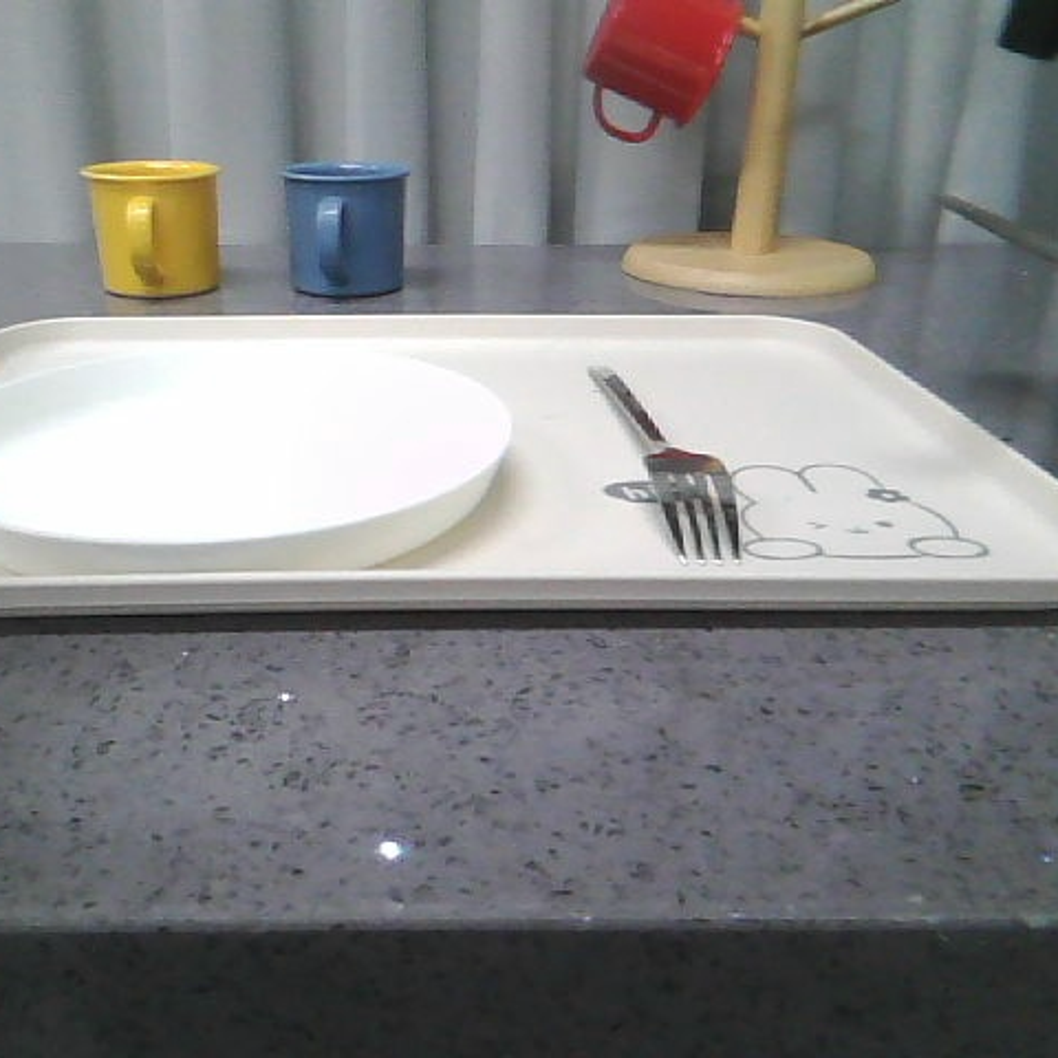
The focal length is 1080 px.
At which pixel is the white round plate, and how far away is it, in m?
(14, 466), 0.364 m
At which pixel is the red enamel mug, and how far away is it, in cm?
(668, 56), 60.8 cm
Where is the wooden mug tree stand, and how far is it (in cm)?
(752, 258), 66.5 cm
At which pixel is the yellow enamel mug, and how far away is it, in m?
(157, 217), 0.588 m
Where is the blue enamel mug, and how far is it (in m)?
(347, 214), 0.592 m
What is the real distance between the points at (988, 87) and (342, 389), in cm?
57.0
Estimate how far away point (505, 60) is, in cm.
72.5
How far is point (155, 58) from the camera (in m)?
0.795
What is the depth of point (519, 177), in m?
0.754
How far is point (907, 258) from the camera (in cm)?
84.0
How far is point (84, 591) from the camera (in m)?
0.264
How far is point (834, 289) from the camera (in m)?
0.626
